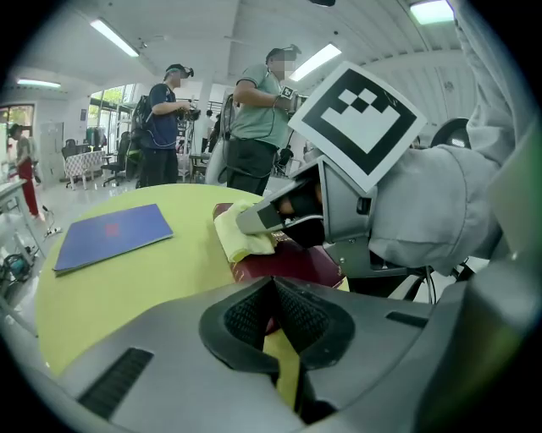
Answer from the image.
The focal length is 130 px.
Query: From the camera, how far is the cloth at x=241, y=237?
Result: 152 millimetres
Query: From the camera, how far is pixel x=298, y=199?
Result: 114 millimetres
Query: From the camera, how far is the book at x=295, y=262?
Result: 153 millimetres
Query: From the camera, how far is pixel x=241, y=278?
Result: 131 millimetres
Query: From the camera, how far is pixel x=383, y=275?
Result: 101 millimetres
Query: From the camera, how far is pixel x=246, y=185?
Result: 679 millimetres
